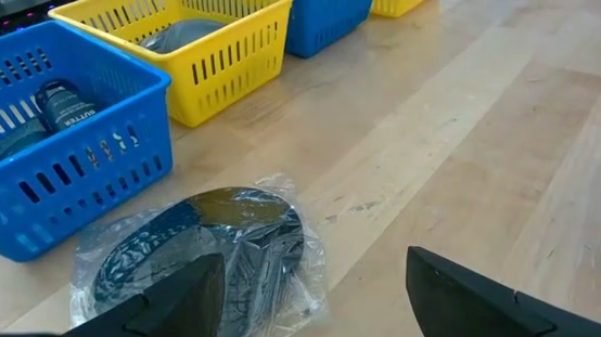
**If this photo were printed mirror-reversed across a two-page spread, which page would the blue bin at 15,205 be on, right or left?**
right

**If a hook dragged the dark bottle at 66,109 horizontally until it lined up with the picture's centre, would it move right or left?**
right

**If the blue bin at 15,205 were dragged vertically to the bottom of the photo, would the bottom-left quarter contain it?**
yes

